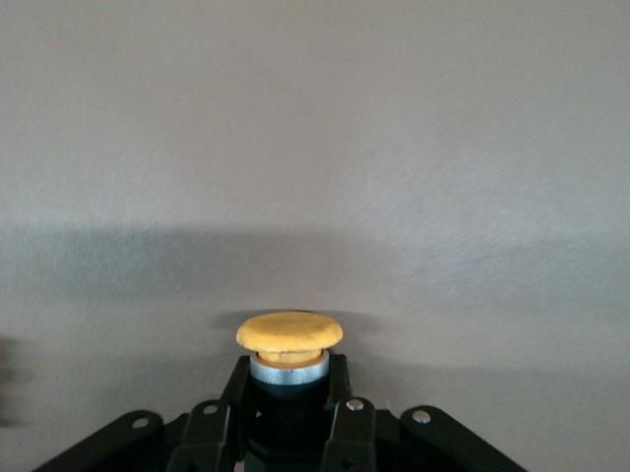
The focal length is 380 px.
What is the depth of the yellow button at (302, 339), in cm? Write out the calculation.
Physical size ~ 3.9 cm
Opposite edges: (236, 339), (340, 339)
Size in the image = 340 - 236 = 104 px
Depth = focal length * physical size / size in the image = 380 * 3.9 / 104 = 14.2 cm
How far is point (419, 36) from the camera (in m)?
0.171
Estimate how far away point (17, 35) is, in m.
0.177
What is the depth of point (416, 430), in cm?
10.3
